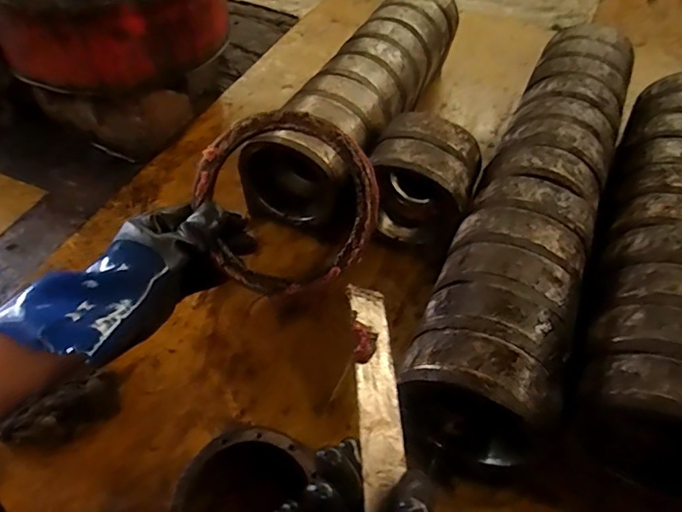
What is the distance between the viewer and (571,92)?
1117 millimetres

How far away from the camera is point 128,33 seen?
1.04 m

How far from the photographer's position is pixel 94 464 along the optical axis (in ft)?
2.65

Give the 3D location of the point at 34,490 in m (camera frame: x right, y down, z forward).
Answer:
(-0.476, 0.363, 0.767)

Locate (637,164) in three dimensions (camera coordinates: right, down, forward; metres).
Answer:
(0.585, -0.180, 1.047)

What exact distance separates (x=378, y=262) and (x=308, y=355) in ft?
0.89

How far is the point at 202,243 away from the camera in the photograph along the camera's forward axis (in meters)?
0.43

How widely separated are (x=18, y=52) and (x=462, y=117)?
1.09m

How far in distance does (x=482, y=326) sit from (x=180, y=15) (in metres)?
0.88

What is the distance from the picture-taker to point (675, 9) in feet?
6.10

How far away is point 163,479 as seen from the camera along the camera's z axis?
79.6cm

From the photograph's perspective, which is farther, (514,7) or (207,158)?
(514,7)

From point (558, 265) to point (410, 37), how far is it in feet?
2.37

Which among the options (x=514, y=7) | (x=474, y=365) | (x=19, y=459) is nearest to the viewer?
(x=474, y=365)

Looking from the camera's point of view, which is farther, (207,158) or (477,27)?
(477,27)

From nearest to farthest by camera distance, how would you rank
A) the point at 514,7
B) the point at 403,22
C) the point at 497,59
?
the point at 403,22, the point at 497,59, the point at 514,7

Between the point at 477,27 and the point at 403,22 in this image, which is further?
the point at 477,27

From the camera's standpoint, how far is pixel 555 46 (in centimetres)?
128.3

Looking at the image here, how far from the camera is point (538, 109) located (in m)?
1.10

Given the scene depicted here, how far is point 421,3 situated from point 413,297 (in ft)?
2.65

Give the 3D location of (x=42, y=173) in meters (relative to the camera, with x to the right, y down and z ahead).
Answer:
(-0.733, -0.202, 1.215)

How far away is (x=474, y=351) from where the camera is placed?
2.329ft

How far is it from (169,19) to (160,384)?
2.447 ft
